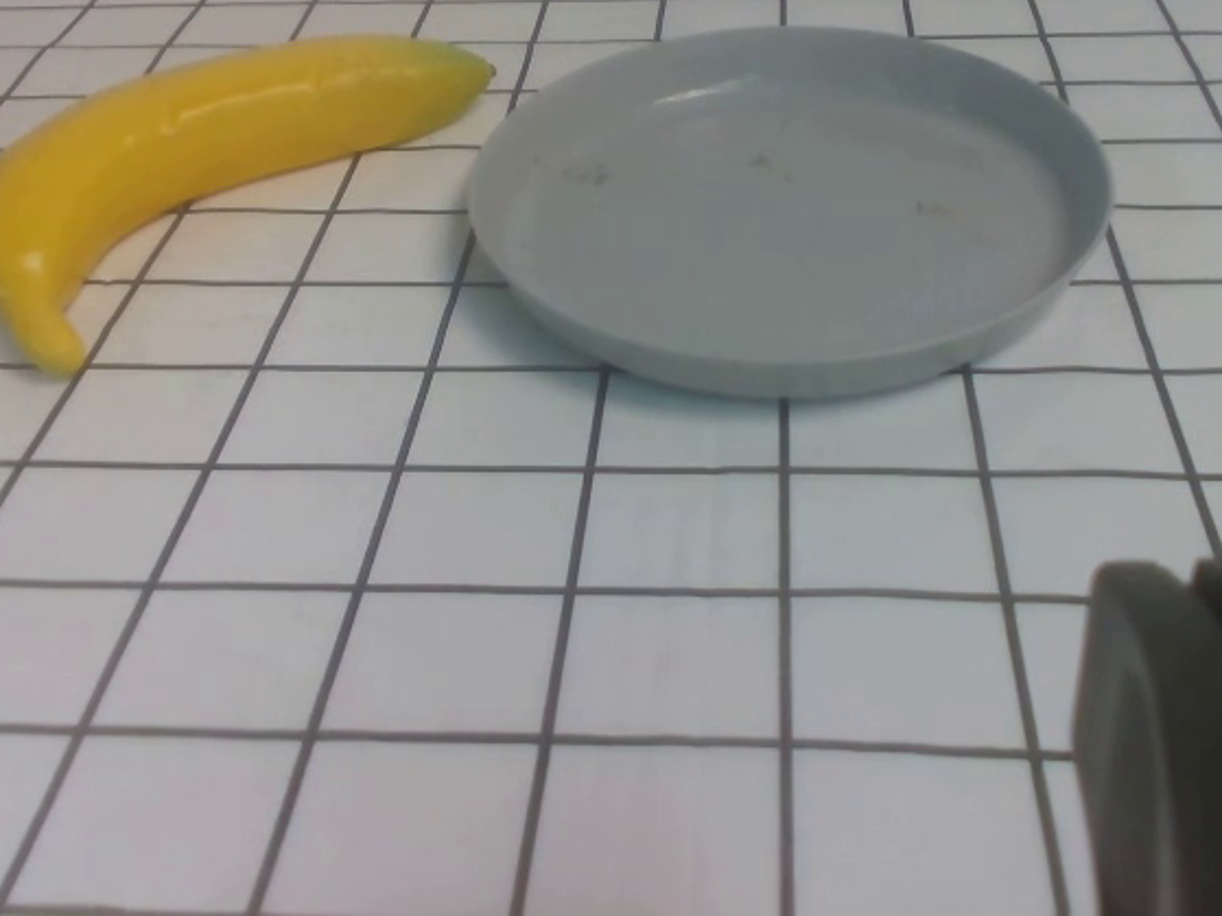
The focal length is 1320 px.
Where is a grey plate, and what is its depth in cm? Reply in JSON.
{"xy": [785, 197], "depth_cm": 42.3}
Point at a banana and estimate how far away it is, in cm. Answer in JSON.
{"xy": [206, 116], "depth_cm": 41.3}
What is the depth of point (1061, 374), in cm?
35.8
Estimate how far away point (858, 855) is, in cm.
25.1
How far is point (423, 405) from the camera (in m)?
0.360
